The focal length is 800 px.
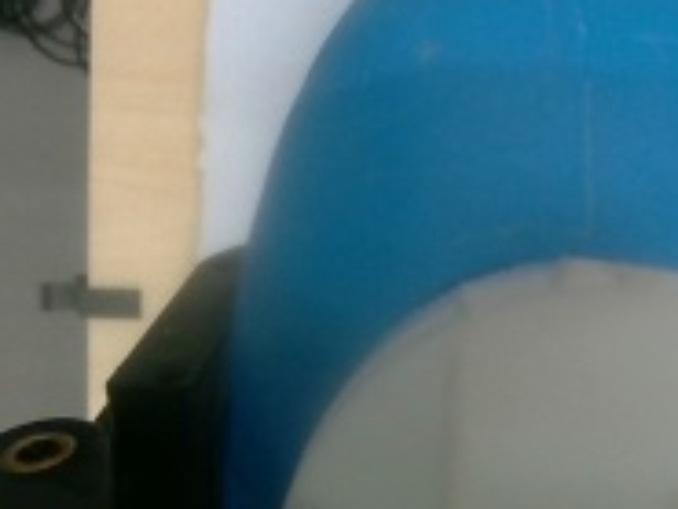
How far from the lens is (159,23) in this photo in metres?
0.556

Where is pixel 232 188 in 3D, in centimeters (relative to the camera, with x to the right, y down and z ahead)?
(-7.0, -4.4, 54.5)

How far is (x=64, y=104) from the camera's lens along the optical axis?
4.211 ft

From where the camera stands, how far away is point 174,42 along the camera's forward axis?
21.85 inches

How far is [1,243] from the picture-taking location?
1317mm

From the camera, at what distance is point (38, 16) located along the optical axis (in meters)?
1.279

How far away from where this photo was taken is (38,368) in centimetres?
131.7

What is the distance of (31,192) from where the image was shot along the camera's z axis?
51.29 inches

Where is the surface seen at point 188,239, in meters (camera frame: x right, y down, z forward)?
(-0.102, -0.010, 0.564)

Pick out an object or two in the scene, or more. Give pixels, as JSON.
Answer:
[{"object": "bottle", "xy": [544, 225]}, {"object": "pale rounded cap", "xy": [617, 481]}]

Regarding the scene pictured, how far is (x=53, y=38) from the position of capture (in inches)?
50.32
